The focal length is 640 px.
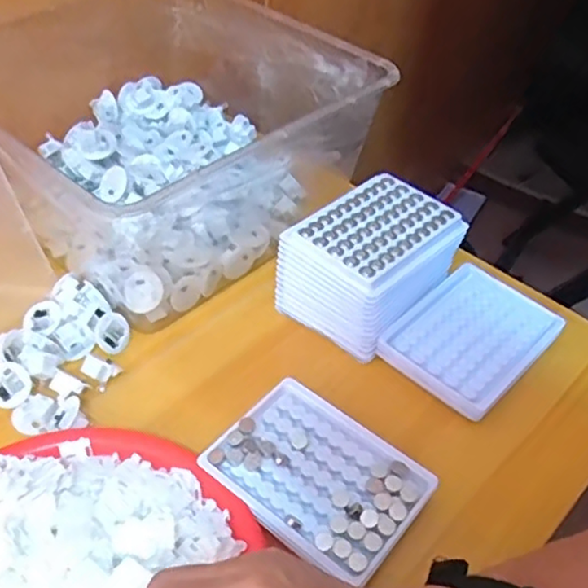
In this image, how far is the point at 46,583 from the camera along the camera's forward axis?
1.109 ft

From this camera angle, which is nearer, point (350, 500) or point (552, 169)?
point (350, 500)

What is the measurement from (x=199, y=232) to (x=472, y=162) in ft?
3.493

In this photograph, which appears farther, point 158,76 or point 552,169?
point 552,169

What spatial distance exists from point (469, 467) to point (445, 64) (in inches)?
39.62

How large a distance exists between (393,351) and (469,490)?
0.388ft

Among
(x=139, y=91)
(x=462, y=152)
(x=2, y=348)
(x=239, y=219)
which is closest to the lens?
(x=2, y=348)

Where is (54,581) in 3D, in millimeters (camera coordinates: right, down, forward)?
(-132, 158, 339)

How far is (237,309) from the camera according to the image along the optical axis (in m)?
0.546

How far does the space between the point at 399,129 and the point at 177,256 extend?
0.961 m

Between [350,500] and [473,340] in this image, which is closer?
[350,500]

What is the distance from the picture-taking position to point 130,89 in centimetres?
65.9

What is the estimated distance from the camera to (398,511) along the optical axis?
397mm

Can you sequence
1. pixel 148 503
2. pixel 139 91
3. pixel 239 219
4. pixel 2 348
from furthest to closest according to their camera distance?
pixel 139 91
pixel 239 219
pixel 2 348
pixel 148 503

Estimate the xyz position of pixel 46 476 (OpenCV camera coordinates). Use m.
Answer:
(-0.154, 0.114, 0.388)

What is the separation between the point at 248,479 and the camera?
41.0 cm

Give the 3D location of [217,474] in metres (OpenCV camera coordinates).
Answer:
(-0.049, 0.117, 0.409)

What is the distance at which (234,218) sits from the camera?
0.590m

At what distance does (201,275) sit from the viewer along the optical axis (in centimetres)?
53.3

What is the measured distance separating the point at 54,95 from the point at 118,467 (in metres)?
0.428

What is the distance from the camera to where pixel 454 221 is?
530 millimetres

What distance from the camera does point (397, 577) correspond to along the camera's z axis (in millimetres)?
379

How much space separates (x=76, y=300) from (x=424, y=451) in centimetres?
29.2
